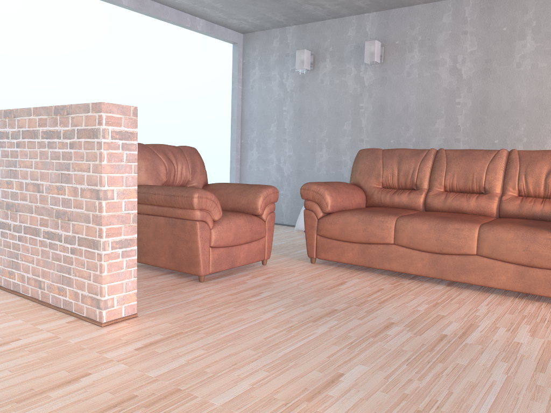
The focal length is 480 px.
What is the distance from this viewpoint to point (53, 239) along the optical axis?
248 centimetres

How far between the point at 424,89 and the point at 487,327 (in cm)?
314

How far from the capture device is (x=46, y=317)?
2381 millimetres

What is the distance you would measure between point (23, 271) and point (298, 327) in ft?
5.20

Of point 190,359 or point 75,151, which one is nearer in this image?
point 190,359

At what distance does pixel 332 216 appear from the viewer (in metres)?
3.68

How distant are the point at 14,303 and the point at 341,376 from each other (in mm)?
1839

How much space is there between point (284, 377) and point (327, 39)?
182 inches

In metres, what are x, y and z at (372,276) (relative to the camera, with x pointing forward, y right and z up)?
(3.47, 0.70, -0.51)

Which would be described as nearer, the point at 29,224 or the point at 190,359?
the point at 190,359

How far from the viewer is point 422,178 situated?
3958 mm

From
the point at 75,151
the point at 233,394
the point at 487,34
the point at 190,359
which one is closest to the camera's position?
the point at 233,394

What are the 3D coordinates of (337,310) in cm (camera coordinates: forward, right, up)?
(265, 34, -58)

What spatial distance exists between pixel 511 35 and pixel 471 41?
36 centimetres

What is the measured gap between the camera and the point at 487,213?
3.59 meters

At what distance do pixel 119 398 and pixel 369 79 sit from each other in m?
4.51

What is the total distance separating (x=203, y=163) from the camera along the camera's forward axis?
400 centimetres

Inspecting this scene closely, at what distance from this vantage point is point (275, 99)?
6.05m

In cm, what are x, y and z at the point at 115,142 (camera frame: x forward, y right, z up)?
(225, -75, 30)

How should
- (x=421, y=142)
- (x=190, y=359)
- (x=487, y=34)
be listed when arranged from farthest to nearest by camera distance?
(x=421, y=142)
(x=487, y=34)
(x=190, y=359)

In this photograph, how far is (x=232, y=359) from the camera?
76.8 inches

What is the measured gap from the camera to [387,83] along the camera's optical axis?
518 cm

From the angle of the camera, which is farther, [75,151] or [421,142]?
[421,142]
